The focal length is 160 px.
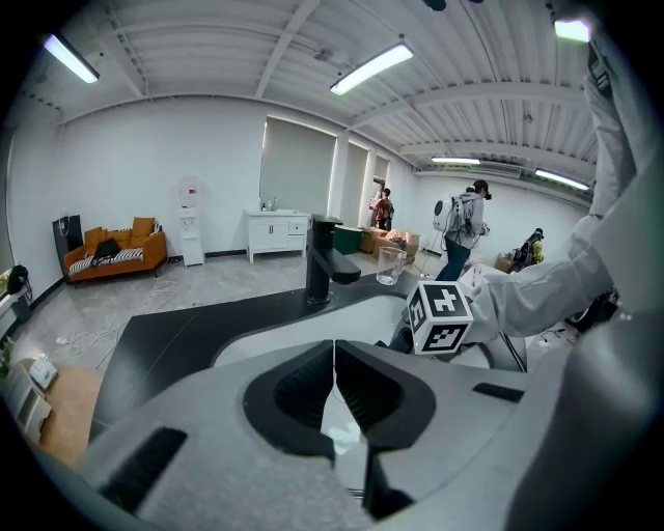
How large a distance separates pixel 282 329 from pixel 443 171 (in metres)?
5.215

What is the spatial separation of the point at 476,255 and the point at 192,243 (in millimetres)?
5813

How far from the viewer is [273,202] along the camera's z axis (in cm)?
260.3

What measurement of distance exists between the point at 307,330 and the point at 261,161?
115.77 inches

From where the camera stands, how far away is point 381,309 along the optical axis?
1.278 feet

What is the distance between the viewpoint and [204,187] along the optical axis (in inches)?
72.52

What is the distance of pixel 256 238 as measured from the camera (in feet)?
7.220

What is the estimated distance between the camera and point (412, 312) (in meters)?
0.219

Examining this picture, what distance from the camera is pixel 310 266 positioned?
0.989ft

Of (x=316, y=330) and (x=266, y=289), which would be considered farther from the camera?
(x=266, y=289)

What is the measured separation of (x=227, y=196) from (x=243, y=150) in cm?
77.6

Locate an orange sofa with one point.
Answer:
(109, 250)

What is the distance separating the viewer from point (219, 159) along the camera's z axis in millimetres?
1805

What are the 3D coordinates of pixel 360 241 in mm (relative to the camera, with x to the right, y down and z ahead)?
(670, -538, 3488)

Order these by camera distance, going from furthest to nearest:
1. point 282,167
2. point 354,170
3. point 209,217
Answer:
point 354,170 → point 282,167 → point 209,217

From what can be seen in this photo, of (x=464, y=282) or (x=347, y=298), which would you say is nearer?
(x=347, y=298)

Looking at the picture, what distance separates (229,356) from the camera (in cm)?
18.7

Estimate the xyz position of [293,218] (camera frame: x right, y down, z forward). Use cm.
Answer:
(-60.6, -74.5, 240.8)
